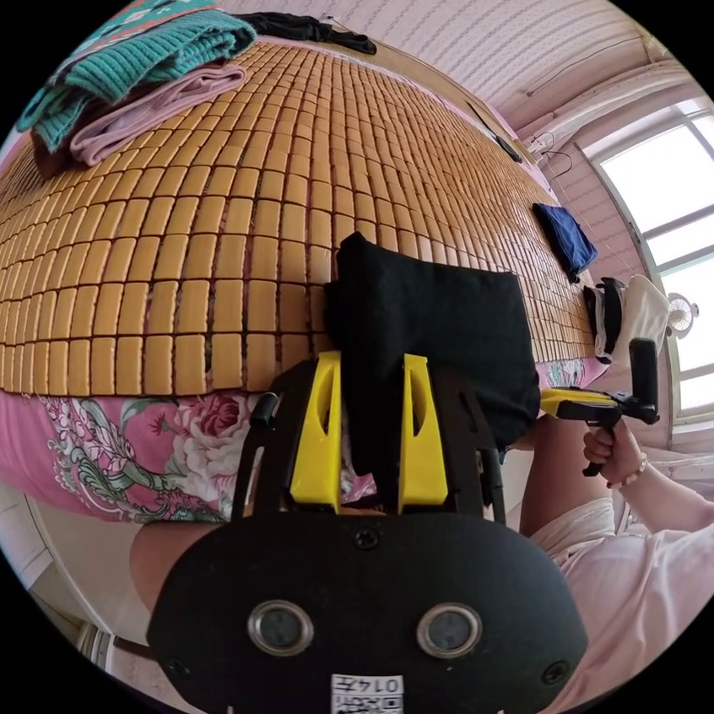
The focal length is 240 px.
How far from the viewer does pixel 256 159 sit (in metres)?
0.197

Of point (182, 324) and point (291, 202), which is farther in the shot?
point (291, 202)

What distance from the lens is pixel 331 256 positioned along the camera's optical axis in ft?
0.716

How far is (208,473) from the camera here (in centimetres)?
14.9

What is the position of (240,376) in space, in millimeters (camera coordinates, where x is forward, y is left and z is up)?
(166, 87, -15)

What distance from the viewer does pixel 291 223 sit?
204 millimetres

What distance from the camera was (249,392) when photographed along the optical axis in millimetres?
169

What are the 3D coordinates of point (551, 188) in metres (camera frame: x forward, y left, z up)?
(0.954, -1.232, 1.090)

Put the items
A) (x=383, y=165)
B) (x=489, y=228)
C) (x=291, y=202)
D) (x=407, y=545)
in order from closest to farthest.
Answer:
(x=407, y=545) < (x=291, y=202) < (x=383, y=165) < (x=489, y=228)

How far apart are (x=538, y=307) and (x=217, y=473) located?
1.888ft

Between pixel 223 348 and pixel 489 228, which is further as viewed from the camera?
pixel 489 228

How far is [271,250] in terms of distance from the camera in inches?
7.57

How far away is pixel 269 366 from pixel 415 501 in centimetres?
14.8

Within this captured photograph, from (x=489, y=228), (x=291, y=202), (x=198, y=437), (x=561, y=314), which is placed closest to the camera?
(x=198, y=437)

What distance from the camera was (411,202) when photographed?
284mm

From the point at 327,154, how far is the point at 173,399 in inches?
12.75

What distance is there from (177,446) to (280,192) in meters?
0.247

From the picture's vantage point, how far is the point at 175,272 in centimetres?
15.7

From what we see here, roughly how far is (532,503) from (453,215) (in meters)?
0.575

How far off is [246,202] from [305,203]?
0.060m

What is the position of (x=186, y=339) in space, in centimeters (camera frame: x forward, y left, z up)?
(15.4, 13.0, 1.2)

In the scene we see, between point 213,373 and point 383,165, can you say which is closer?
point 213,373

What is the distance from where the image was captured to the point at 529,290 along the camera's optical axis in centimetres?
39.4
